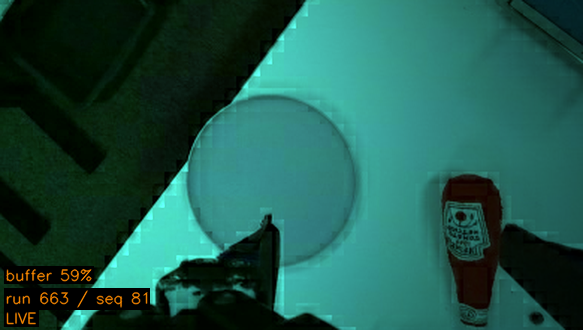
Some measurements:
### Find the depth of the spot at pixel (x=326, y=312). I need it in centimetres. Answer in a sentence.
The distance from the camera to the spot at pixel (x=326, y=312) is 51.5cm.

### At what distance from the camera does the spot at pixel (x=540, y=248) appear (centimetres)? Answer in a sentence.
The estimated depth of the spot at pixel (x=540, y=248) from the camera is 14.5cm.

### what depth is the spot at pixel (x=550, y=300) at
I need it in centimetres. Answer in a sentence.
The spot at pixel (x=550, y=300) lies at roughly 13.7cm from the camera.

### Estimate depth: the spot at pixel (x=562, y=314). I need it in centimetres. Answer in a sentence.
The range from the camera to the spot at pixel (x=562, y=314) is 13.2cm.

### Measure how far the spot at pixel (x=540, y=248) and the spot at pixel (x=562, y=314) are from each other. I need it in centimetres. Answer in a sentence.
The distance from the spot at pixel (x=540, y=248) to the spot at pixel (x=562, y=314) is 2.1cm.

